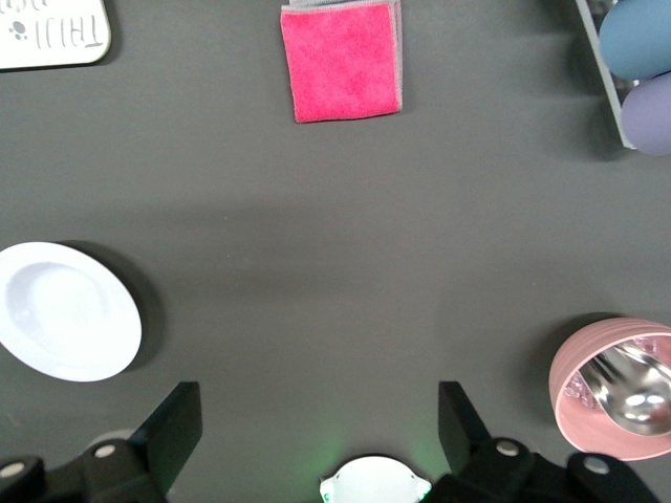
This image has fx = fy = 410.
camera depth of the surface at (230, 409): 64.1 cm
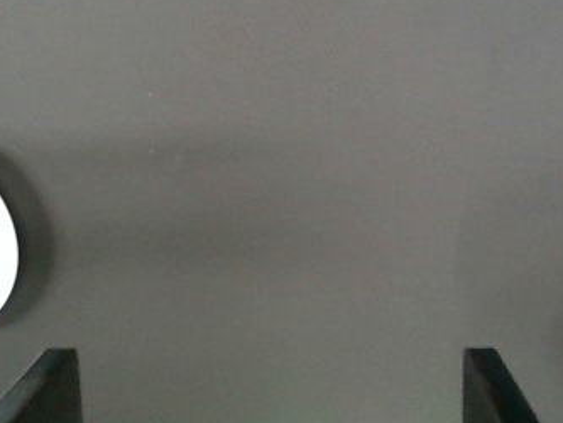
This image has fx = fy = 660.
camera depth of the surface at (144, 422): 71.6 cm
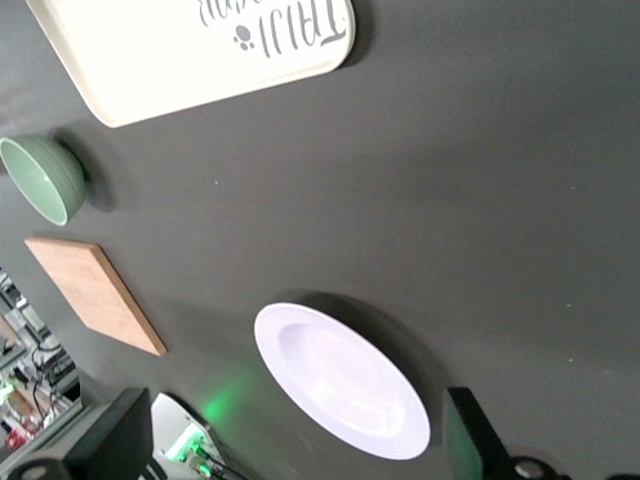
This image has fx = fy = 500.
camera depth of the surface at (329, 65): 33.2 cm
